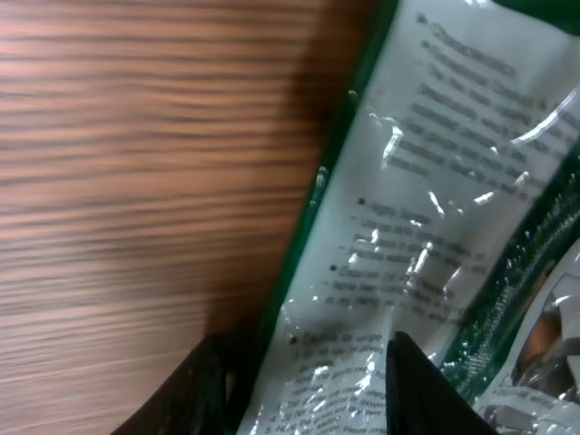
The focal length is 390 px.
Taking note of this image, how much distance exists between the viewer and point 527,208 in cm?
9.1

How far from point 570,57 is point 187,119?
80 millimetres

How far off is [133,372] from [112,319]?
0.65 inches

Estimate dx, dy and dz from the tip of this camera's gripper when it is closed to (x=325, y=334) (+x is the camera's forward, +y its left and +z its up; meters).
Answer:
(0.001, -0.003, 0.005)

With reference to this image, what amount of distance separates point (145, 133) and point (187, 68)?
15 mm

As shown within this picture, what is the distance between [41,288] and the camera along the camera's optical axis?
0.085 meters

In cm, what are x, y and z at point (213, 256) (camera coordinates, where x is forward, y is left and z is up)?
(9.0, 1.7, -0.9)

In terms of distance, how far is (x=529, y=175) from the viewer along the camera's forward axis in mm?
87

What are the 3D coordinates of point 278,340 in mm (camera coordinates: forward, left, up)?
(94, 3, -29)

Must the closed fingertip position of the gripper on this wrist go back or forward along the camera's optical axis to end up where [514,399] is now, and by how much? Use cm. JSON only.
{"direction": "forward", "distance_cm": 2.3}

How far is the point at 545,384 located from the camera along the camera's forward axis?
4.58 inches

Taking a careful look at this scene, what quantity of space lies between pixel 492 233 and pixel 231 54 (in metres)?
0.072

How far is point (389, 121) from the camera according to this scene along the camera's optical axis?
0.080 meters

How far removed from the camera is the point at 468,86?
78 mm

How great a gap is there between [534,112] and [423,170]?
0.089 feet

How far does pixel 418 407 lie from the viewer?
65 mm

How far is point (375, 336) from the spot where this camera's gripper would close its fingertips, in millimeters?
17

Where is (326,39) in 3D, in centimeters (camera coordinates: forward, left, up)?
(7.6, -0.7, 3.5)

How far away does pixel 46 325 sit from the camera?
0.292 feet

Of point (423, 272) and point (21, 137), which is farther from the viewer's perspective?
point (423, 272)

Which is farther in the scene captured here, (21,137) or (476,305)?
(476,305)

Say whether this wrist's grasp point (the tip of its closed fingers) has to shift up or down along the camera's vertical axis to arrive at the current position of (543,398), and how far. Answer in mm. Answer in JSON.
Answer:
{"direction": "down", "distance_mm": 24}

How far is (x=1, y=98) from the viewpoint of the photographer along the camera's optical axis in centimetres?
7.0

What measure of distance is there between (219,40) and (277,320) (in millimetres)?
61

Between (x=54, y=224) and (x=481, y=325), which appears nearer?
(x=54, y=224)
